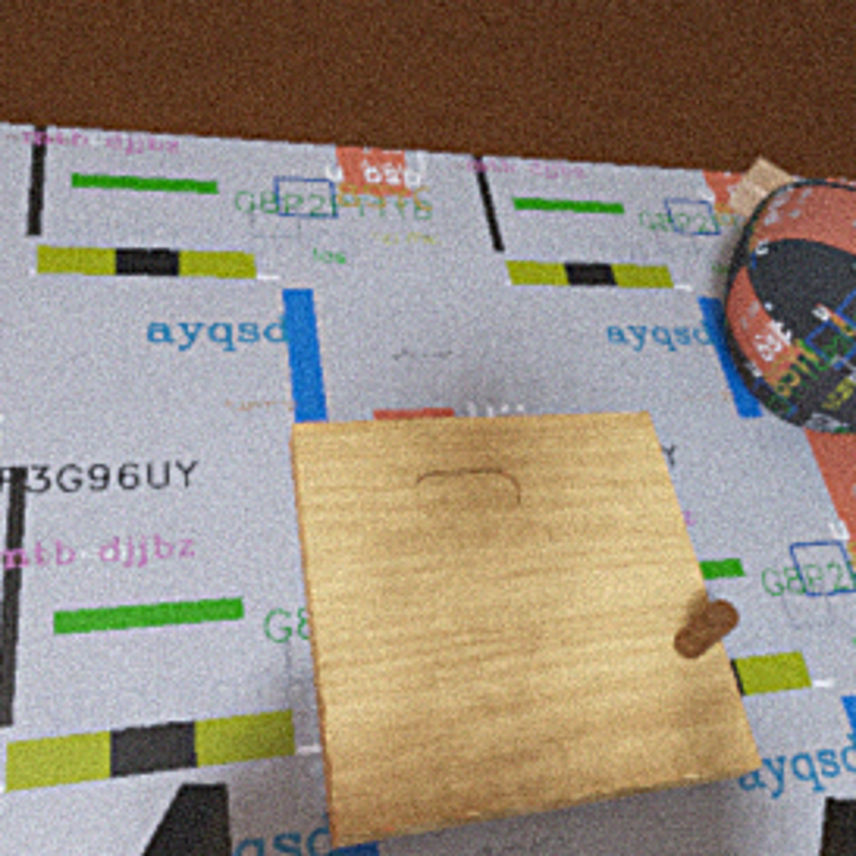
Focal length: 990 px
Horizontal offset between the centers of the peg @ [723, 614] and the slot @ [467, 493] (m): 0.085 meters
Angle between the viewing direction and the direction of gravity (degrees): 34°
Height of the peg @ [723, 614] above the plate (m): 0.026 meters
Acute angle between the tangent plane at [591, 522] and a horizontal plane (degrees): 0°
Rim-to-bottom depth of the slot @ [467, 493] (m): 0.004 meters
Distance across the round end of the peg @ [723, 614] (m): 0.010 meters
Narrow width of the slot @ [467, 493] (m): 0.018 meters
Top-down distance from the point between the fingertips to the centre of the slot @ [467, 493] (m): 0.127 meters
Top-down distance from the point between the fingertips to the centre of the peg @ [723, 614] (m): 0.119 meters
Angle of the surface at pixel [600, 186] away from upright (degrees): 90°
